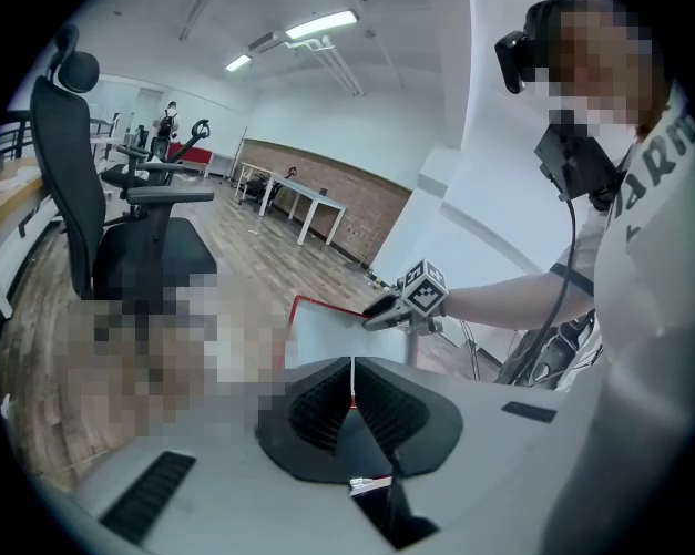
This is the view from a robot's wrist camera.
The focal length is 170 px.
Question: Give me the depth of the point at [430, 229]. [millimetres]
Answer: The camera is 2174 millimetres from the point at [430, 229].

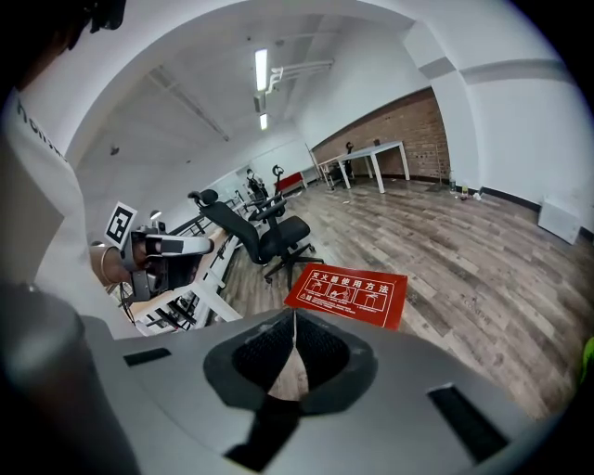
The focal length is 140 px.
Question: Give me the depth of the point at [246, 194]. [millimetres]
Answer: The camera is 5854 millimetres from the point at [246, 194].

